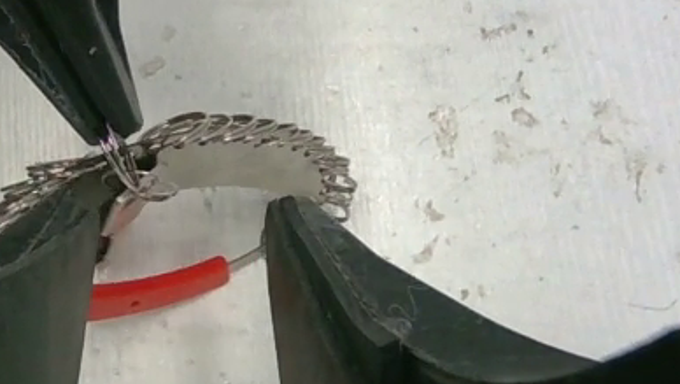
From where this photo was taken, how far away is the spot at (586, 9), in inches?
13.4 inches.

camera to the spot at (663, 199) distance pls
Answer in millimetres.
327 millimetres.

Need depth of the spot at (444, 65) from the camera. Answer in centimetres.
32.8 centimetres.

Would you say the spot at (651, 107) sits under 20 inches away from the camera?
Yes.

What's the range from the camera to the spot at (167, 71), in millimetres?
313 millimetres.

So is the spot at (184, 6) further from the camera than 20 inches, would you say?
No.

